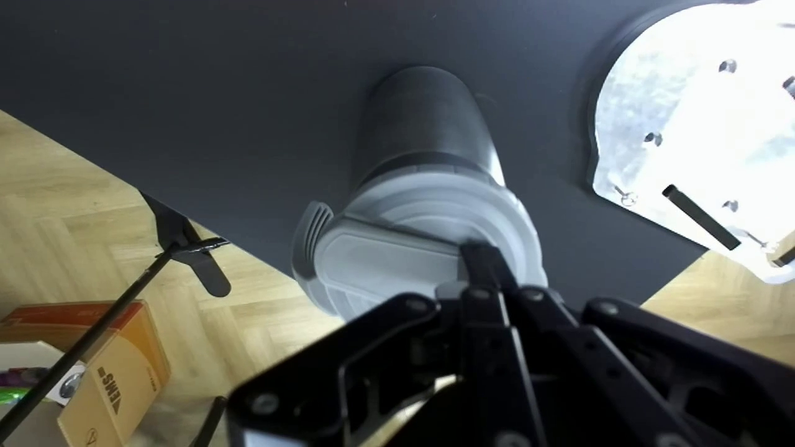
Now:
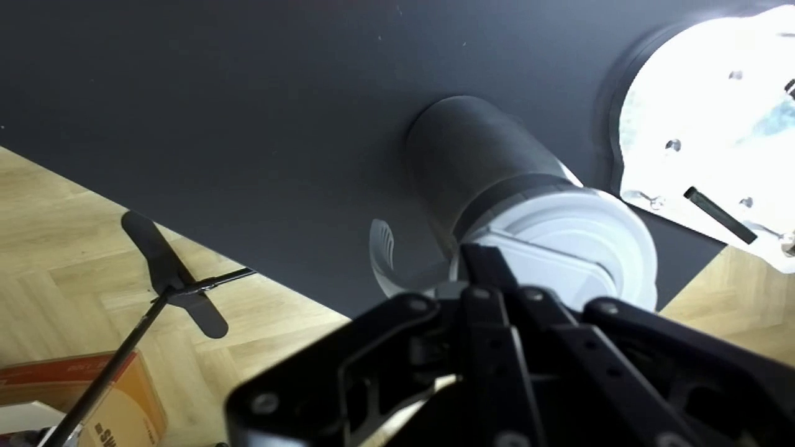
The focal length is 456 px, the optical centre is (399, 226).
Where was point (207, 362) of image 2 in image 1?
[210, 319]
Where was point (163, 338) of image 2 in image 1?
[168, 292]
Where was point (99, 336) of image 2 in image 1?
[108, 285]
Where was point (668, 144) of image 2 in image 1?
[648, 137]
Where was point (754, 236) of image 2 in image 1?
[737, 242]
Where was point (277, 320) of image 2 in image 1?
[277, 285]
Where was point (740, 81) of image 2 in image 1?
[734, 75]
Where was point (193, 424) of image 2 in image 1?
[195, 376]
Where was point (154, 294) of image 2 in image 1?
[160, 249]
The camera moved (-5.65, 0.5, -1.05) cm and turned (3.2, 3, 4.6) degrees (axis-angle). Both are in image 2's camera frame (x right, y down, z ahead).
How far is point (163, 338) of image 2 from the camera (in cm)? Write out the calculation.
Same point in image 1: (168, 292)
Lens distortion: small
Without the rotation = (168, 292) rotated by (-3.2, -3, -4.6) degrees = (142, 341)
Shift in x = 142 - 163 = -21 px
Pixels from centre = 142 - 399 = -257 px
Depth = (focal length × move right - pixels from centre × move ahead) / shift = (456 × (-5.65) - (-257) × (-1.05)) / (-21) = (-2576.4 - 269.85) / (-21) = -2846.25 / (-21) = 135.5 cm
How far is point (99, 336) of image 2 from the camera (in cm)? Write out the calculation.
Same point in image 1: (108, 285)
Lens distortion: small
Without the rotation = (108, 285) rotated by (-3.2, -3, -4.6) degrees = (77, 339)
Shift in x = 77 - 99 = -22 px
Pixels from centre = 77 - 399 = -322 px
Depth = (focal length × move right - pixels from centre × move ahead) / shift = (456 × (-5.65) - (-322) × (-1.05)) / (-22) = (-2576.4 - 338.1) / (-22) = -2914.5 / (-22) = 132.5 cm
